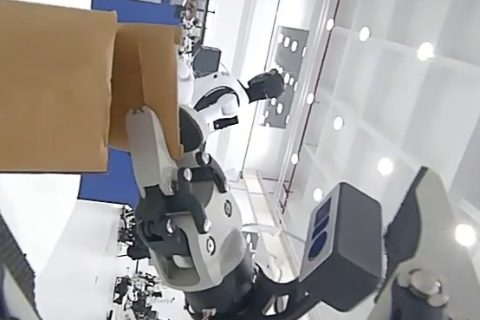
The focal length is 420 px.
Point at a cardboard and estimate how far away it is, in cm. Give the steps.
Location: (35, 85)
Endpoints: (55, 6), (55, 172)
Size in the image = 172 − 6 = 166 px
Physical size ≈ 8.2 cm
Depth = focal length × physical size ÷ size in the image = 420 × 8.2 ÷ 166 = 20.7 cm
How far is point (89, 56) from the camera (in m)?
0.21
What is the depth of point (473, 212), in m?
4.89
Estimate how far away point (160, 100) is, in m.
0.24
